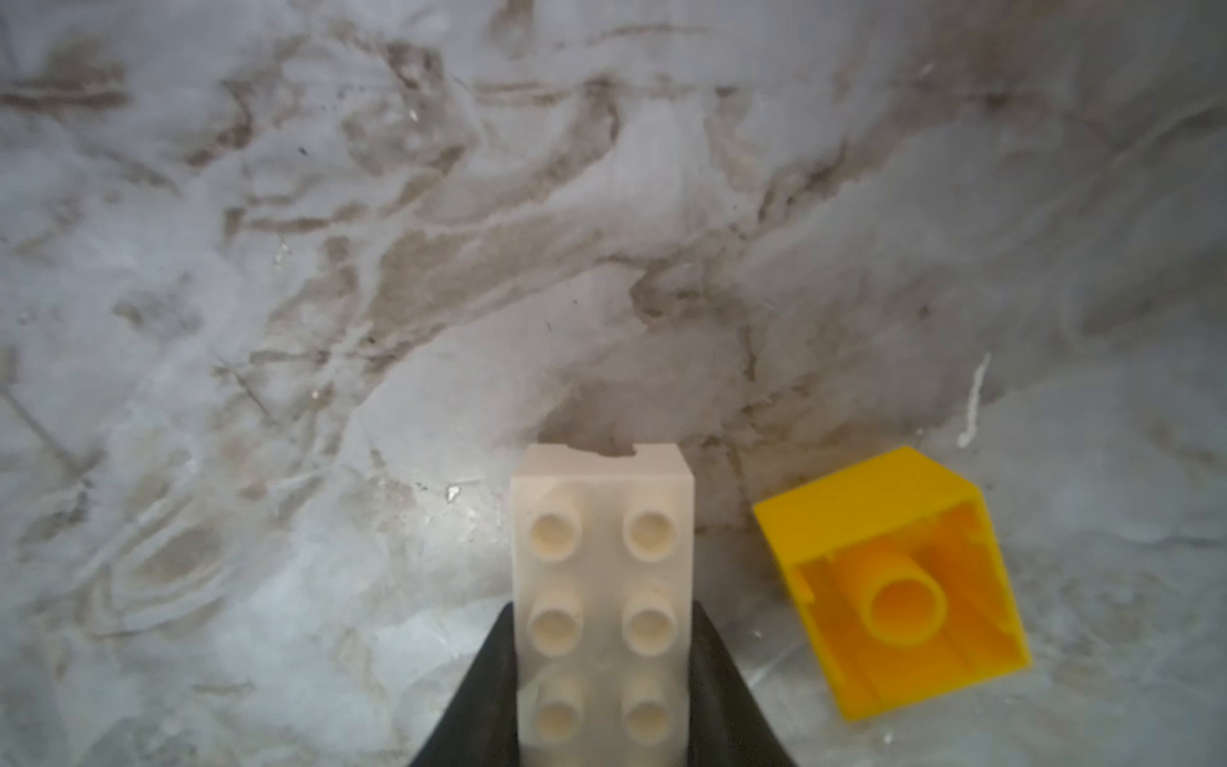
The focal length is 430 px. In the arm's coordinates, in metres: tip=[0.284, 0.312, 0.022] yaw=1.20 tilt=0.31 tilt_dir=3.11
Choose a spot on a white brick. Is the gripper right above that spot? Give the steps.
White brick: pixel (601, 597)
Spot straight below the gripper: (607, 626)
Gap right in the image: about 0.000 m
Gap up in the image: about 0.018 m
Image right, in the arm's axes = (cos(yaw), sin(yaw)) = (cos(1.20), sin(1.20)) = (0.362, 0.932)
Image up, in the arm's axes = (-sin(yaw), cos(yaw)) = (-0.932, 0.362)
Move = gap right * image right + gap up * image up = 0.000 * (0.362, 0.932) + 0.018 * (-0.932, 0.362) = (-0.017, 0.007) m
Target = tip + move = (0.284, 0.312) + (-0.017, 0.007) = (0.267, 0.319) m
Length of the move = sqrt((-0.017)^2 + 0.007^2) = 0.018 m
Lined up (within 0.02 m)? 0.018 < 0.02, so yes
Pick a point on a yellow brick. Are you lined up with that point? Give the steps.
Yellow brick: pixel (896, 583)
Spot straight below the gripper: (607, 626)
Gap right in the image: about 0.051 m
Gap up in the image: about 0.022 m
Image right, in the arm's axes = (cos(yaw), sin(yaw)) = (cos(1.20), sin(1.20)) = (0.362, 0.932)
Image up, in the arm's axes = (-sin(yaw), cos(yaw)) = (-0.932, 0.362)
Move = gap right * image right + gap up * image up = 0.051 * (0.362, 0.932) + 0.022 * (-0.932, 0.362) = (-0.002, 0.055) m
Target = tip + move = (0.284, 0.312) + (-0.002, 0.055) = (0.282, 0.367) m
Length of the move = sqrt((-0.002)^2 + 0.055^2) = 0.055 m
Lined up (within 0.02 m)? 0.055 >= 0.02, so no
